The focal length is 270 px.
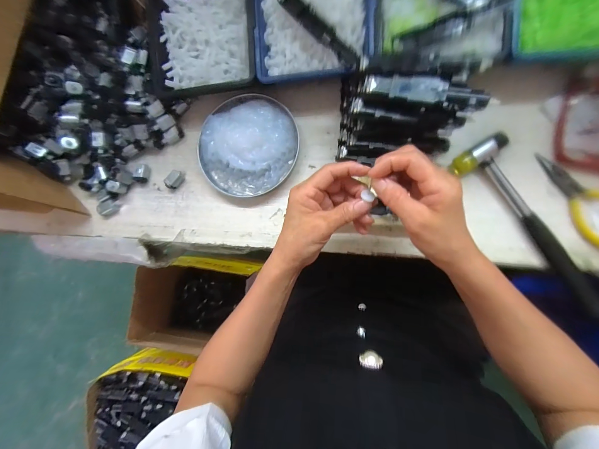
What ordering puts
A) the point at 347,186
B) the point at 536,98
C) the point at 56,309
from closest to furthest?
the point at 347,186
the point at 536,98
the point at 56,309

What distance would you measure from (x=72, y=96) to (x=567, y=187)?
64.8 centimetres

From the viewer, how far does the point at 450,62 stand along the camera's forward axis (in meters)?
0.264

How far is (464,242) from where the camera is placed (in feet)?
0.743

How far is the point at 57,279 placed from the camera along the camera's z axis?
1.268m

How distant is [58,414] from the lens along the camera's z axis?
1234 millimetres

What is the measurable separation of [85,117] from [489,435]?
0.673m

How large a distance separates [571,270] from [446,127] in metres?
0.225

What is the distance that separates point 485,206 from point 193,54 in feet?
1.446

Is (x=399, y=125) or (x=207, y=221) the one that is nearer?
(x=399, y=125)

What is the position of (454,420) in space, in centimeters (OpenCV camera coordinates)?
(20.2, 25.7, 35.1)

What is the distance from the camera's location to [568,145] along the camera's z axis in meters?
0.329

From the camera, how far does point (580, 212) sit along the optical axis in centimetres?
32.0

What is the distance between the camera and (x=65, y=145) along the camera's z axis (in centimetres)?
36.7

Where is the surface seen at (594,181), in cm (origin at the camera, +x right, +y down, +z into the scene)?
(35.2, -5.2, 32.0)

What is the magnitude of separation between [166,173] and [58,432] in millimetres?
1647

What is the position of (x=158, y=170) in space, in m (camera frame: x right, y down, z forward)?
(-0.214, -0.082, 0.408)

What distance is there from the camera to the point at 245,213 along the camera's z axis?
390 millimetres

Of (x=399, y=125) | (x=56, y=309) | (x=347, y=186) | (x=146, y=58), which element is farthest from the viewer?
(x=56, y=309)

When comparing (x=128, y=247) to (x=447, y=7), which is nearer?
(x=447, y=7)

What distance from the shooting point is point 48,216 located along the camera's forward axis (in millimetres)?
416

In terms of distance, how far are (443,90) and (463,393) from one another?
381mm
